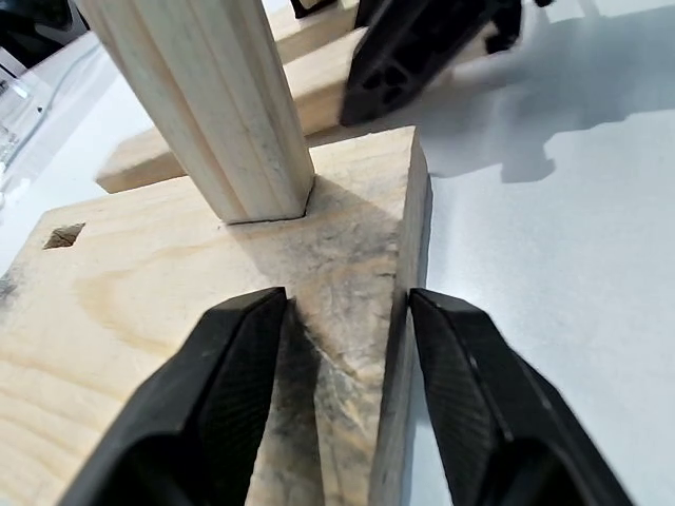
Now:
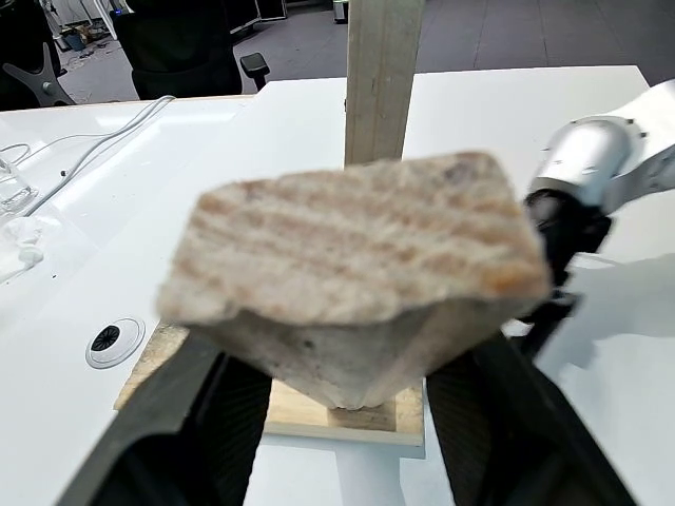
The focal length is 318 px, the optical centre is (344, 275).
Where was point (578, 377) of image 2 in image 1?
out of view
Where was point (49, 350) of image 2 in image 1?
out of view
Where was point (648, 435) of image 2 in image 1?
out of view
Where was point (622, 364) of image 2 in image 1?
out of view
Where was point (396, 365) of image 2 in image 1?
moved
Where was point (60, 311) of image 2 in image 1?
out of view
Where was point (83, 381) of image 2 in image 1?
out of view
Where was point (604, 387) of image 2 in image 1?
out of view
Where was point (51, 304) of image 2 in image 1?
out of view
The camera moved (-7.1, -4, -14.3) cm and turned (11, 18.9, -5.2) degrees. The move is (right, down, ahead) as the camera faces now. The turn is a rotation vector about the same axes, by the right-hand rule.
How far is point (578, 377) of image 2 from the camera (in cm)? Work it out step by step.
Same point in image 1: out of view, so can't triangulate
Estimated depth ~ 21.7 cm
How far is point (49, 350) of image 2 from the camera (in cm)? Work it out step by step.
Same point in image 1: out of view, so can't triangulate
Estimated depth ~ 26.5 cm
